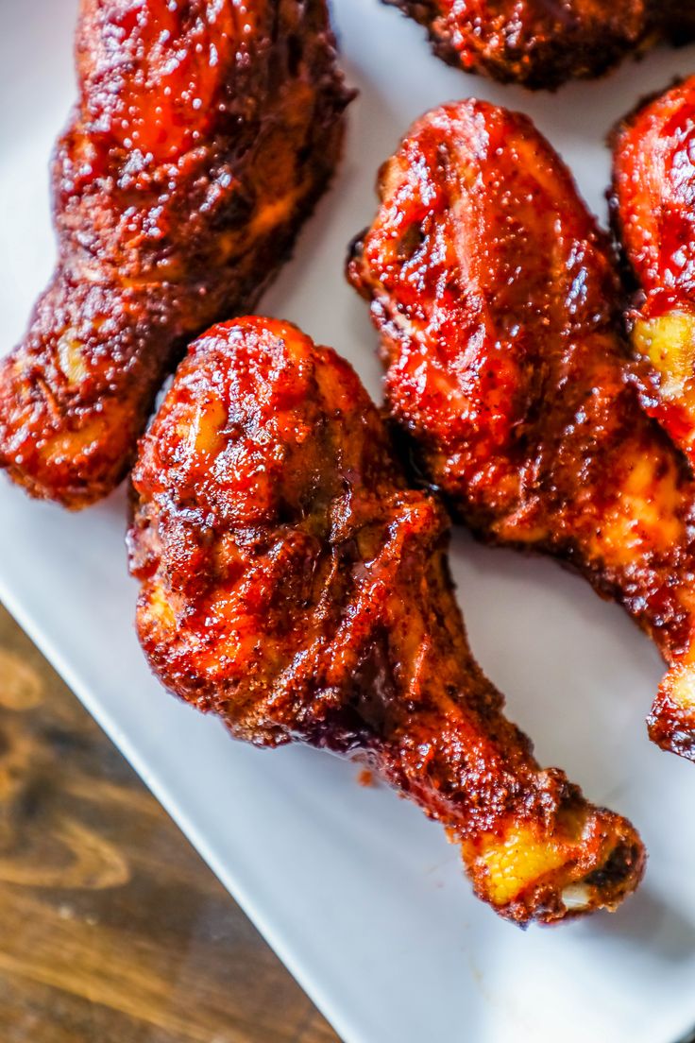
Could you tell me whether the barbecue glazed drumstick near column 343, row 614 would fit into a gap 3.3 inches wide? Yes or no? Yes.
How long is the barbecue glazed drumstick near column 343, row 614, as best you can tell? 4.6 inches.
I'd like the distance from the camera to the barbecue glazed drumstick near column 343, row 614. 10.6 inches.
